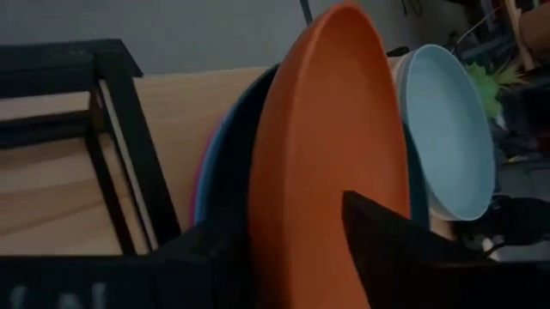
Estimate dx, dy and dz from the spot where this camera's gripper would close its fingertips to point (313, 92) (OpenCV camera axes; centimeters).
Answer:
(1.0, -5.4, 4.1)

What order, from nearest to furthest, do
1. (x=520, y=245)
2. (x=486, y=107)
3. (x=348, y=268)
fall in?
(x=348, y=268)
(x=486, y=107)
(x=520, y=245)

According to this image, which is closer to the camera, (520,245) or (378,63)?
(378,63)

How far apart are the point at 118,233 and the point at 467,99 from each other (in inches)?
16.20

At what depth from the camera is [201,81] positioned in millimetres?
170

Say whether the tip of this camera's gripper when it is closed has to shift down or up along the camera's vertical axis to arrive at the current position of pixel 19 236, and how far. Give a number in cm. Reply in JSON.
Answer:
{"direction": "down", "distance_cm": 4.4}

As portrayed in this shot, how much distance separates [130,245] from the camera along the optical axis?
261 mm

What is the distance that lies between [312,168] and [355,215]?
63 millimetres

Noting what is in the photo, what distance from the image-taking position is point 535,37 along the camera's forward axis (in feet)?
5.695

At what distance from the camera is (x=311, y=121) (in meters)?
0.153

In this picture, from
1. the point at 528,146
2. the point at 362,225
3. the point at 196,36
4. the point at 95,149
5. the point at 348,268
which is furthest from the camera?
the point at 528,146

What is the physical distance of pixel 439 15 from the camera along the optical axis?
2.707 meters

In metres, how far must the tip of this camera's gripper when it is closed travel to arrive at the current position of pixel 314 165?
0.050

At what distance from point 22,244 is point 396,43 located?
2.449m

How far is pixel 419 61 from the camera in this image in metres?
0.279

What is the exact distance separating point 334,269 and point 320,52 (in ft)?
0.387

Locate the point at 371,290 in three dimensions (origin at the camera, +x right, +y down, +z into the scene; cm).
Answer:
(2.8, 4.0, 8.3)

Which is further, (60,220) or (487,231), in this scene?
(487,231)

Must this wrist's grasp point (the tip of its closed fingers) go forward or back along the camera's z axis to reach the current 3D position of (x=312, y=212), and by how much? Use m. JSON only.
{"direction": "forward", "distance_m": 0.037}

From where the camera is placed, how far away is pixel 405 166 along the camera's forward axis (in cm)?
21.9

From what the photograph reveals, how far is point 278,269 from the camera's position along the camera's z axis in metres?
0.076

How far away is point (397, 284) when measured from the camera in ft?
0.226

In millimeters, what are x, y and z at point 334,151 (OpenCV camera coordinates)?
(36, -4, 175)

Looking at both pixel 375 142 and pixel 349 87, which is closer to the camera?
pixel 349 87

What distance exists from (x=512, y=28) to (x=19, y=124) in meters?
2.517

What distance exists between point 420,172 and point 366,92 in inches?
3.35

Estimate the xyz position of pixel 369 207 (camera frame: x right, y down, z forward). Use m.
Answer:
(0.030, 0.016, 0.088)
